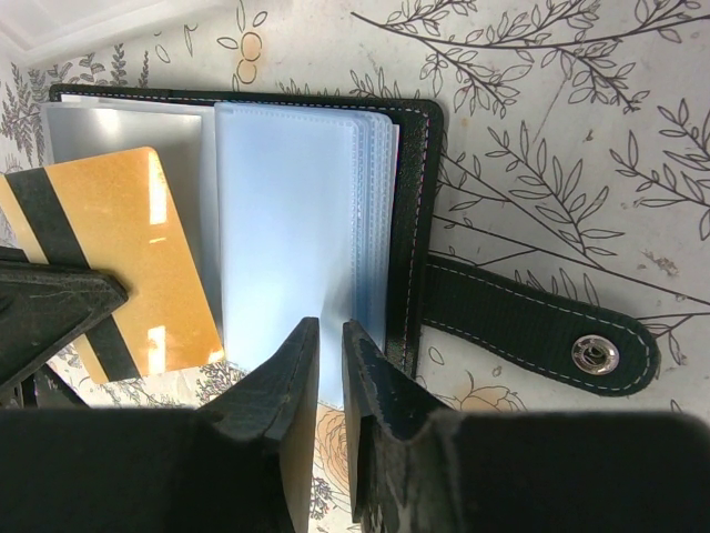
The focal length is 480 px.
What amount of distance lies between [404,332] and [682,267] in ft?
0.231

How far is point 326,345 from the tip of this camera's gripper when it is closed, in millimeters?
9

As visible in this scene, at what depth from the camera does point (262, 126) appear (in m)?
0.144

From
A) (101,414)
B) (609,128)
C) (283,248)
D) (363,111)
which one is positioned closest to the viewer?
(101,414)

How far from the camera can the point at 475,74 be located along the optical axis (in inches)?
4.75

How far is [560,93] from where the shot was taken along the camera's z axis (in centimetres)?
11.1

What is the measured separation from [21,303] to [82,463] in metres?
0.156

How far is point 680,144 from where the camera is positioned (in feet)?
0.332

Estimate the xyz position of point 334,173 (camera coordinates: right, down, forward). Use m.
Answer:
(-0.006, -0.026, 0.135)

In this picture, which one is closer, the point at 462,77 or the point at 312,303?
the point at 462,77

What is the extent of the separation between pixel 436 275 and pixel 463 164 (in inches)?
1.21

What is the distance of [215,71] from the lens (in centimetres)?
16.9

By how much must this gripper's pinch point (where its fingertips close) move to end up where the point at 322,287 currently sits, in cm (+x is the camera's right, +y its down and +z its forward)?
(-0.3, -1.4, 0.1)

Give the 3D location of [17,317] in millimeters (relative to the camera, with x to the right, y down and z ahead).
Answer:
(-115, 17, 156)

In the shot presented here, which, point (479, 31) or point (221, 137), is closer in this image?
point (479, 31)

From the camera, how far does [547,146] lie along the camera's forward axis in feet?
0.378

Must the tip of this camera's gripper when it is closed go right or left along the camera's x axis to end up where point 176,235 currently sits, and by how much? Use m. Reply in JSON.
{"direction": "left", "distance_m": 0.052}

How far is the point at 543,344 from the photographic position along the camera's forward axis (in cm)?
12.1

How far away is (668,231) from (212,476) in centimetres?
10.6

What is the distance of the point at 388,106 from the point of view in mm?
133

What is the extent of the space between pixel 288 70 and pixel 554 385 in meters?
0.121

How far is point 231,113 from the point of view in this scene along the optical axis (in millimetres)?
149

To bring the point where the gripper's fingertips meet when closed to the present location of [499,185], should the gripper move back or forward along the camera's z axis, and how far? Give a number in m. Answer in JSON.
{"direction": "back", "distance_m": 0.025}

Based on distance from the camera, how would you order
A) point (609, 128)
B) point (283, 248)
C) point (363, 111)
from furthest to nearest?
1. point (283, 248)
2. point (363, 111)
3. point (609, 128)

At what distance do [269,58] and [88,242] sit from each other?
3.36 inches

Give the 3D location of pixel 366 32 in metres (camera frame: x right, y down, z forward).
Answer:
(0.003, -0.065, 0.134)

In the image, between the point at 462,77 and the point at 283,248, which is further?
the point at 283,248
